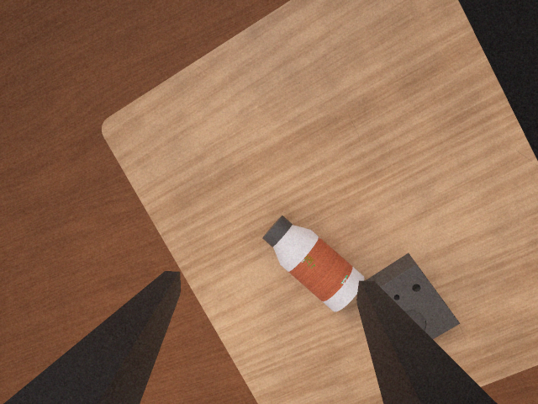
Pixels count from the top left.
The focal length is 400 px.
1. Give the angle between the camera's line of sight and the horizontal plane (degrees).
78
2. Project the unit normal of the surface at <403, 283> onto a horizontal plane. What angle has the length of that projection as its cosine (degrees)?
90
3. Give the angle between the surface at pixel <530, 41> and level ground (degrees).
90
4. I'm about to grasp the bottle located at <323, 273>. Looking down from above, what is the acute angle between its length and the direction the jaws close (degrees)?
38
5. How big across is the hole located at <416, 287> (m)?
0.007
